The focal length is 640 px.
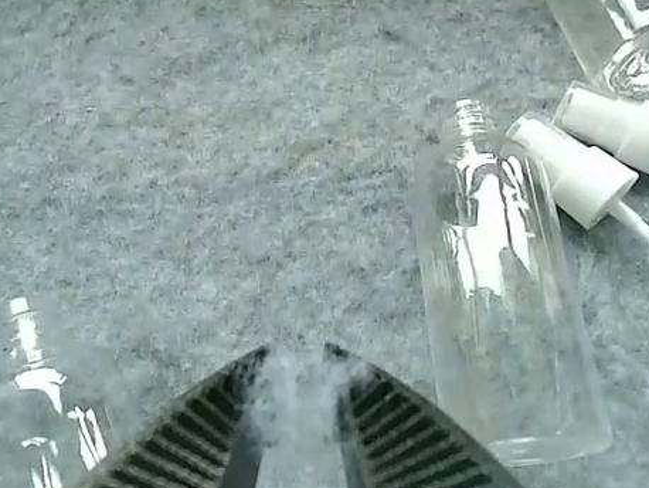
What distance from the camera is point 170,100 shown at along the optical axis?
0.24 metres

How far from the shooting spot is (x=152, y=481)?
0.307 feet

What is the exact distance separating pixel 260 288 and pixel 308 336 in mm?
23

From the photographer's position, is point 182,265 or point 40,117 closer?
point 182,265

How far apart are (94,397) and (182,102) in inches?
4.46

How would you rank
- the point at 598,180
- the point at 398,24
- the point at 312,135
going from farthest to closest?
1. the point at 398,24
2. the point at 312,135
3. the point at 598,180

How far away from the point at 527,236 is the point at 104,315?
5.49 inches

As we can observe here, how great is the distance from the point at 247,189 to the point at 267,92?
43 millimetres

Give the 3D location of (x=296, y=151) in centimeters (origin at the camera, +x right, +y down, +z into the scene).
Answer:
(-1.0, -3.4, 23.2)

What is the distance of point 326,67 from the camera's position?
25.0 cm

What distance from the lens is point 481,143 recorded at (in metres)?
0.22

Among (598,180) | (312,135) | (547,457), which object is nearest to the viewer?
(547,457)

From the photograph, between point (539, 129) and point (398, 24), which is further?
point (398, 24)

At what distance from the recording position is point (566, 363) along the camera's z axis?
0.20m

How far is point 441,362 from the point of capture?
0.642ft

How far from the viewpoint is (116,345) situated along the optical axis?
0.20 metres

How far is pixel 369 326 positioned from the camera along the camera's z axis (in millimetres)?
201

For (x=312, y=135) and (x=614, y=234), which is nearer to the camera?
(x=614, y=234)

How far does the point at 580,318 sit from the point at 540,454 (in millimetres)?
45

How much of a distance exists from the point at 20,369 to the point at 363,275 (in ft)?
0.36

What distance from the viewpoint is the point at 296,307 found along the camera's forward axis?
204 mm

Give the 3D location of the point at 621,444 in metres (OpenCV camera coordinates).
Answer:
(0.085, 0.058, 0.184)

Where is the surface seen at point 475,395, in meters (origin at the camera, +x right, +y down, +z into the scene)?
(0.045, 0.045, 0.191)
